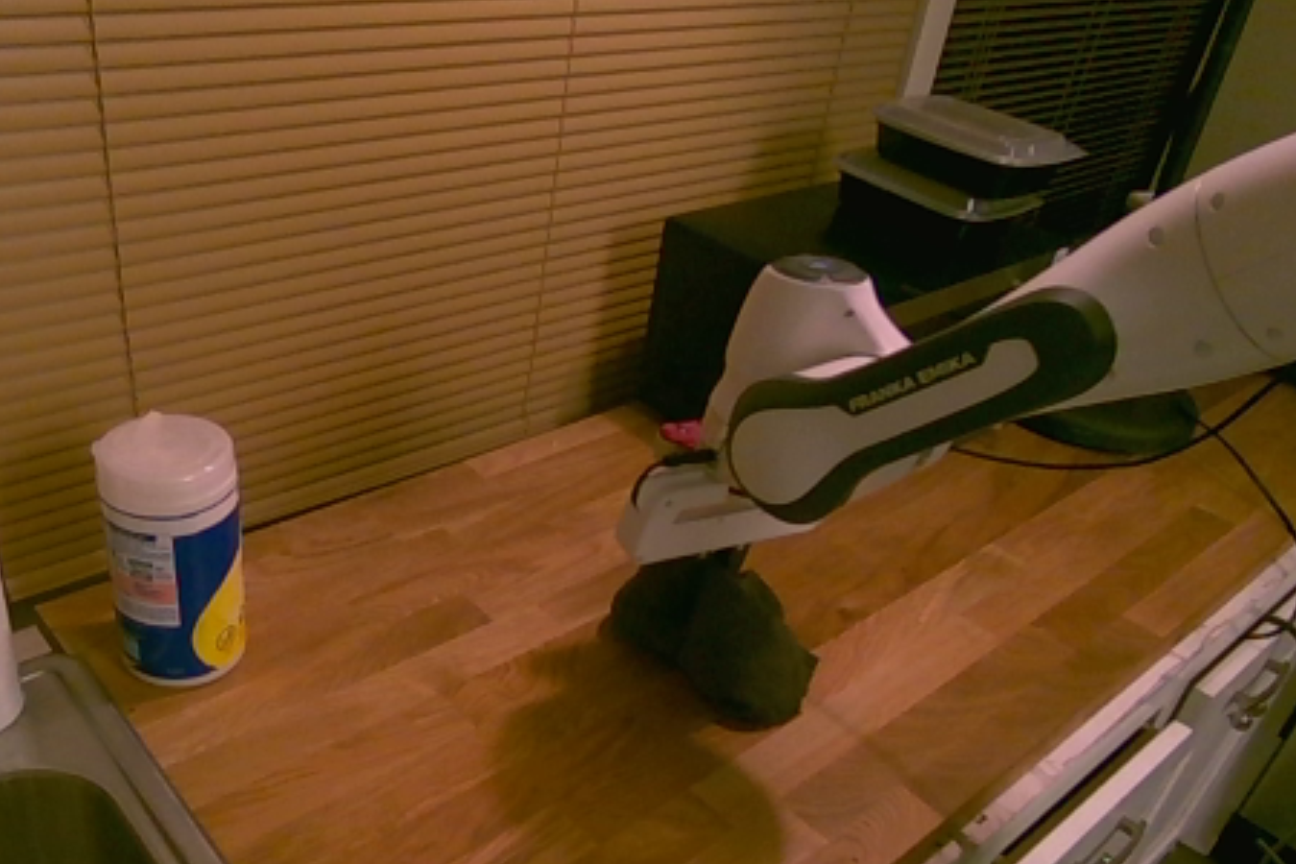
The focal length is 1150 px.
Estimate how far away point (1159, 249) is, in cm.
59.4
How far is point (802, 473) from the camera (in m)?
0.727
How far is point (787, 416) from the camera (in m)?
0.728
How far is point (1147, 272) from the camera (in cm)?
59.6
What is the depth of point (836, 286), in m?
0.793
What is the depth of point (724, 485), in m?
0.904
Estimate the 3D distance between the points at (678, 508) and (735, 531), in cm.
7.9
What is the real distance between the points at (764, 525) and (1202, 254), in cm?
42.7
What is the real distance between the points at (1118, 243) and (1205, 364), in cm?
7.7
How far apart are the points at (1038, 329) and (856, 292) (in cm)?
19.4
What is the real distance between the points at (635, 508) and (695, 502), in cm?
4.7
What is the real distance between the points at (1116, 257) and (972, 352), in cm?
8.4
